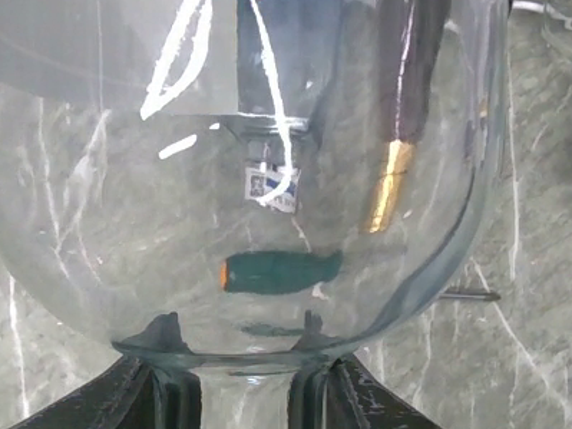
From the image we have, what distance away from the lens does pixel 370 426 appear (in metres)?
0.085

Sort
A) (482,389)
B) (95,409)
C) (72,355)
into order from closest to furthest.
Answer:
(95,409), (72,355), (482,389)

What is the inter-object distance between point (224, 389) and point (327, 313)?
2.5cm

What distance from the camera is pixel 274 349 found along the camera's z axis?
0.373ft

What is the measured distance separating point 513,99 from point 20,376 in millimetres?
321

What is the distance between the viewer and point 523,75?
0.374 metres

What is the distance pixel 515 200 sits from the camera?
36.8cm

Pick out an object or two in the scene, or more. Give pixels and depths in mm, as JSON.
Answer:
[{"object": "wine bottle", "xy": [228, 138], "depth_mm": 101}]

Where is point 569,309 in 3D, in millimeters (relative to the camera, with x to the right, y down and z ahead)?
(170, 57, 368)

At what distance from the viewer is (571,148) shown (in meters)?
0.375

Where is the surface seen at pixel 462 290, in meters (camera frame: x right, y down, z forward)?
(0.103, 0.045, 0.360)

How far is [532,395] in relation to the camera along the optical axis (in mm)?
362

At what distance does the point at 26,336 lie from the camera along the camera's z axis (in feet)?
1.071

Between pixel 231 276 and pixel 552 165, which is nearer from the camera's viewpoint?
pixel 231 276

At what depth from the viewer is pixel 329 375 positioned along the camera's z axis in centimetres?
11.2

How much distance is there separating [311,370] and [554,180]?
301 mm

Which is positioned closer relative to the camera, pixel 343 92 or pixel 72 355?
pixel 343 92

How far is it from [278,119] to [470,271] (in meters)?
0.285
